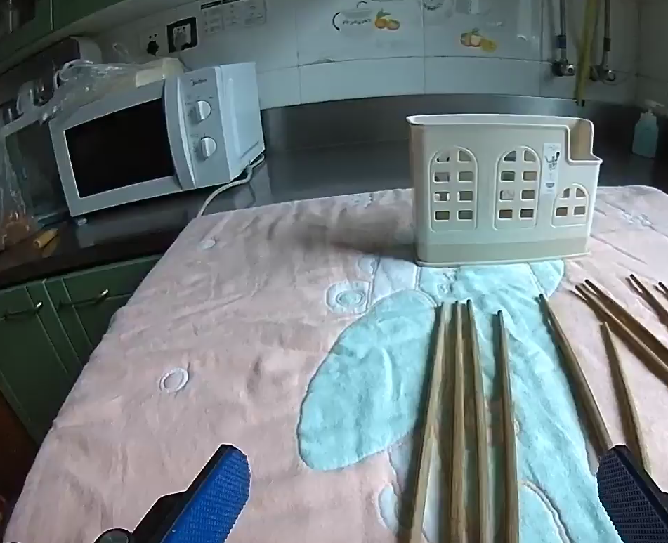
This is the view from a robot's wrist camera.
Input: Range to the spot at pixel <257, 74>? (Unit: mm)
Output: 1079 millimeters
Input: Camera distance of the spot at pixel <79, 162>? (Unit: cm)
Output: 84.0 centimeters
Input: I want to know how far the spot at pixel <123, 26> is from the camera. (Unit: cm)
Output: 99.3 centimeters
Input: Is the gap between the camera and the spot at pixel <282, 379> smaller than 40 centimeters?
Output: Yes
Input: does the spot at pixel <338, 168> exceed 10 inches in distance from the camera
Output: Yes
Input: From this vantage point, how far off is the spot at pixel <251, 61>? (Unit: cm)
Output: 106.3 centimeters
